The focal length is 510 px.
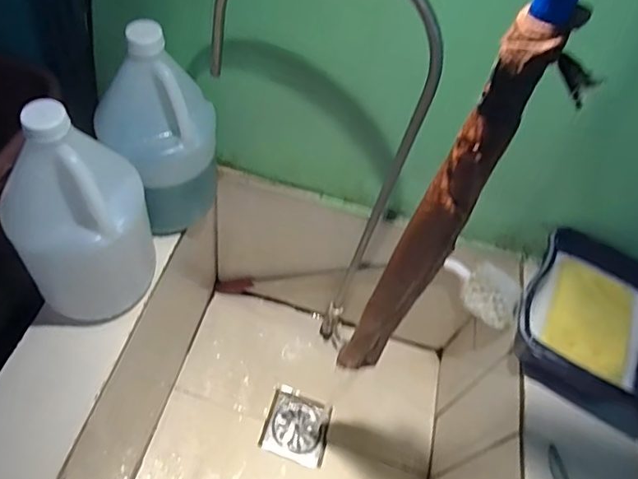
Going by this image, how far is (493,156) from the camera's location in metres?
0.360

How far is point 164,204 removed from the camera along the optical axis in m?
0.652

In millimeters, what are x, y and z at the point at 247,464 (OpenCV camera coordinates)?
(-131, 398, 935)

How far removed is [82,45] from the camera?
0.663 m

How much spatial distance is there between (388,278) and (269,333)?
60.6 centimetres

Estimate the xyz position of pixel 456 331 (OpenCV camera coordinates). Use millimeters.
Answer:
(261, 174, 1038)

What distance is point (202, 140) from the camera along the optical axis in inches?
24.40

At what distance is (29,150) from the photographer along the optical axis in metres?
0.446

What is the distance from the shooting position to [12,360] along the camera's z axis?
60.3 cm

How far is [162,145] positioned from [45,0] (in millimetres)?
281

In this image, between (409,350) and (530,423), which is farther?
(409,350)

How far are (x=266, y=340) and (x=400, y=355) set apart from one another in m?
0.272

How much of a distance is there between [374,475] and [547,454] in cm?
40.4

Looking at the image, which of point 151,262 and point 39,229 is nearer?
point 39,229

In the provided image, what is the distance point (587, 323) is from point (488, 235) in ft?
0.577

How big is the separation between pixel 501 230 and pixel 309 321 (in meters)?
0.464

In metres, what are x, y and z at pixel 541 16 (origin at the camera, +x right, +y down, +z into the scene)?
(0.116, -0.118, 0.274)

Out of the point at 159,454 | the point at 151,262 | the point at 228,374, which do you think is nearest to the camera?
the point at 151,262

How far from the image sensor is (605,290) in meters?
0.734

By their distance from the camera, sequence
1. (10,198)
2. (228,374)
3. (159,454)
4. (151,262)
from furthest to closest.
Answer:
(228,374) > (159,454) > (151,262) > (10,198)

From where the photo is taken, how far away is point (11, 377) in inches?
23.35

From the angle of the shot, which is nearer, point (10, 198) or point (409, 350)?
point (10, 198)

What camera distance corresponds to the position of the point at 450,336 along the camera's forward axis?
3.536 ft
